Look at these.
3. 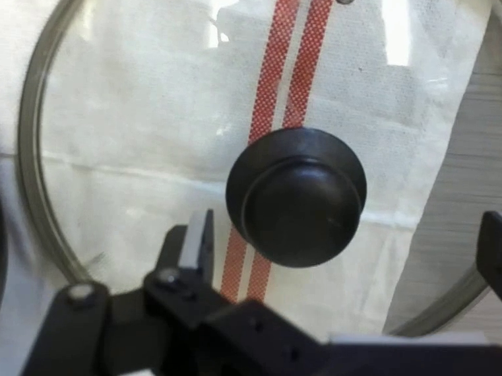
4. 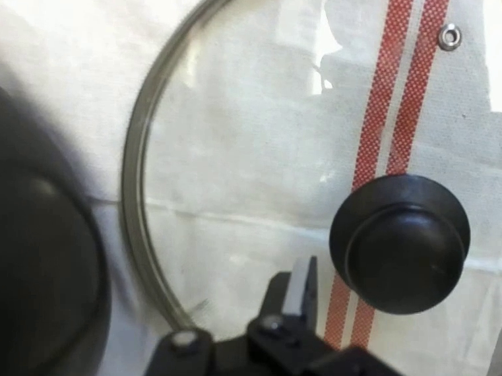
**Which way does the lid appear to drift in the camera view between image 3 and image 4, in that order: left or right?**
right

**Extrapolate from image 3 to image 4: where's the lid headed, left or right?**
right

